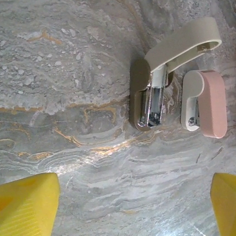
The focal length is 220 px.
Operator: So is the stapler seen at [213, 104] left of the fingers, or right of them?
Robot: right
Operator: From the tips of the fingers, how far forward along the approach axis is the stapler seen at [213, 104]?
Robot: about 11.3 centimetres
